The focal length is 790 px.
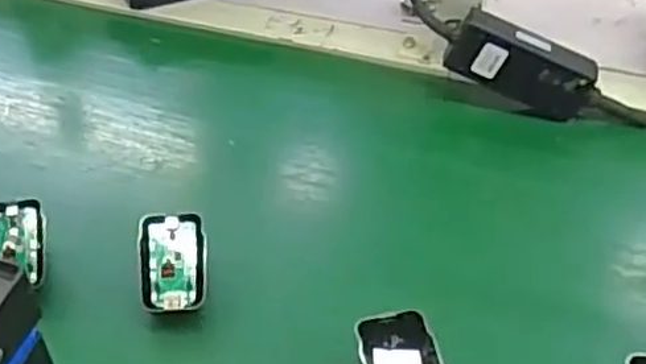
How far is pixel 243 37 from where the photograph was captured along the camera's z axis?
775 millimetres

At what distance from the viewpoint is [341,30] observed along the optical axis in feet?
2.562

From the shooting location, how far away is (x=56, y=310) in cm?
52.1

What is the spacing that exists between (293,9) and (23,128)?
303 mm

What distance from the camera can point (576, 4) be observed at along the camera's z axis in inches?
32.33

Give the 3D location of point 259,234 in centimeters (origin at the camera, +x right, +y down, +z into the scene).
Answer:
(-4.9, 3.9, 60.1)

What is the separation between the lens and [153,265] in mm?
524

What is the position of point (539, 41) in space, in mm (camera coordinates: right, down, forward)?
(176, -116, 661)

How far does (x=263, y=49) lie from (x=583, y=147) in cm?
30.2

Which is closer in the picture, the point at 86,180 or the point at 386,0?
the point at 86,180

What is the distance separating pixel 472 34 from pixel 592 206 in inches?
7.20

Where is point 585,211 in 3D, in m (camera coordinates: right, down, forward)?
(0.223, 0.024, 0.705)

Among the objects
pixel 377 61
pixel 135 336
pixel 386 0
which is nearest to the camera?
pixel 135 336

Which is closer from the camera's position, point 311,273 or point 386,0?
point 311,273

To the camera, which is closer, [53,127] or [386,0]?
[53,127]

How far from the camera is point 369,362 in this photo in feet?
1.548

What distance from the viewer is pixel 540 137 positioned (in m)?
0.692

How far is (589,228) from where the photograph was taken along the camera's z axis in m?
0.708

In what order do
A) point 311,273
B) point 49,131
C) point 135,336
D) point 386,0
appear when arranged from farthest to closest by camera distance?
point 386,0, point 49,131, point 311,273, point 135,336

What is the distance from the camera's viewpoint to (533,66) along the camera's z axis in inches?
26.06

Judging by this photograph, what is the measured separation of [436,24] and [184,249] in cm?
29.9

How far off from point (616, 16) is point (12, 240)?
60.4 centimetres

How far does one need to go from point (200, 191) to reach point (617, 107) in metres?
0.349
